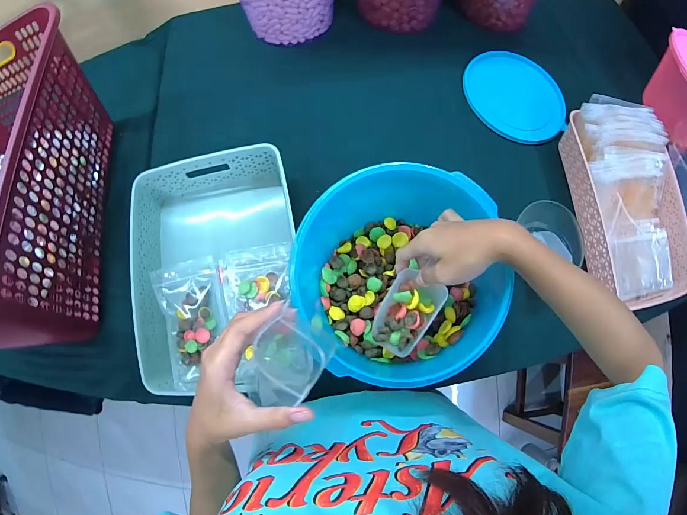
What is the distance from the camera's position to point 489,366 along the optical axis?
0.474m

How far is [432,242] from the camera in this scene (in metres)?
0.315

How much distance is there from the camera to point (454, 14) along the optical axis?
1.914 ft

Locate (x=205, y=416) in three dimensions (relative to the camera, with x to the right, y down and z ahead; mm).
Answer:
(-99, 124, 242)

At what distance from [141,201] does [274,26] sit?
15.29 inches

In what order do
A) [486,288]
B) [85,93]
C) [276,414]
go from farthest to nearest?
1. [85,93]
2. [486,288]
3. [276,414]

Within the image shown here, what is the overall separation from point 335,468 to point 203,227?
1.297 feet

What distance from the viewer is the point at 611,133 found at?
0.429 metres

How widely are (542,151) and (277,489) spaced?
1.928 ft

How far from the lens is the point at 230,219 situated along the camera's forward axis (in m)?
0.516

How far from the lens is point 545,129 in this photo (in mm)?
527

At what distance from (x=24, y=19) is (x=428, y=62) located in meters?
0.741

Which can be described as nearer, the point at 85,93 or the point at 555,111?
the point at 85,93

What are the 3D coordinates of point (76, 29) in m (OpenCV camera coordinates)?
(-0.608, -0.516, 0.543)

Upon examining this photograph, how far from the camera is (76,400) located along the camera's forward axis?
1.020m

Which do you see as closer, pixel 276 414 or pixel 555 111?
pixel 276 414

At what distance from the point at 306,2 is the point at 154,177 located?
383 millimetres

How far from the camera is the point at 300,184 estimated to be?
519 mm

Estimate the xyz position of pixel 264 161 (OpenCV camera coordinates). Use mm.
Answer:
(-111, -136, 495)

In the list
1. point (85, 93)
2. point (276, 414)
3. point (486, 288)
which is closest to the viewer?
point (276, 414)

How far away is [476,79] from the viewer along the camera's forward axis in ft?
1.782

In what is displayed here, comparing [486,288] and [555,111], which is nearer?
[486,288]

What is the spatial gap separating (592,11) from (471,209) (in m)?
0.788
